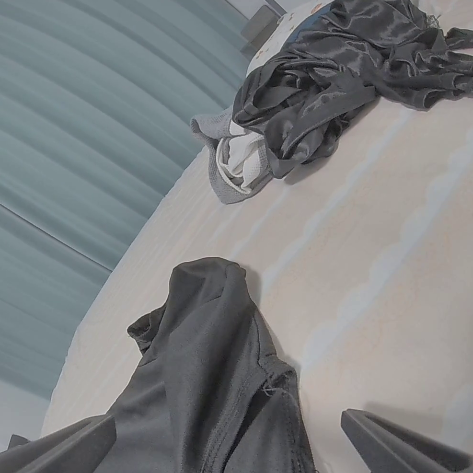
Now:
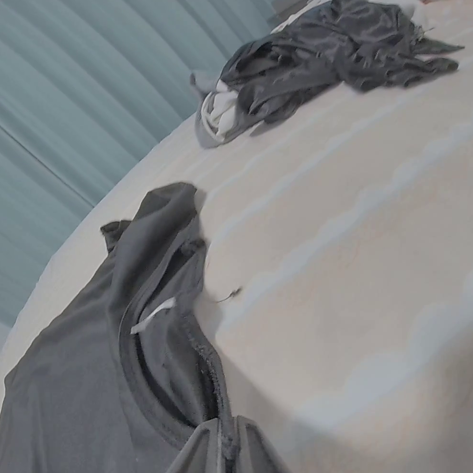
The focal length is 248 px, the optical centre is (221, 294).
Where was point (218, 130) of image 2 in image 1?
[242, 180]
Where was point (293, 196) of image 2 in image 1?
[415, 291]
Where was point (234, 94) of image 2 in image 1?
[254, 135]
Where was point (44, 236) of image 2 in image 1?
[66, 307]
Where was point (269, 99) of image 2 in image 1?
[304, 136]
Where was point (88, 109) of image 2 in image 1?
[88, 176]
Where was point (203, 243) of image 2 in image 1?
[288, 371]
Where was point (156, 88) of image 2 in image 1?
[151, 143]
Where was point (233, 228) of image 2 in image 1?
[329, 345]
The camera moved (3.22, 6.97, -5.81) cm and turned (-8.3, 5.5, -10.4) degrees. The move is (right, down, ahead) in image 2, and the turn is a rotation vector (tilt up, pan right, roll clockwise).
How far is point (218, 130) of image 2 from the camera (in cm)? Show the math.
Same point in image 1: (242, 180)
Lens distortion: too large to triangulate
Depth by eye ≈ 32.9 cm
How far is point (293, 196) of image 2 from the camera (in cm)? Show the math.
Same point in image 1: (415, 291)
Lens distortion: too large to triangulate
Depth by eye ≈ 16.8 cm
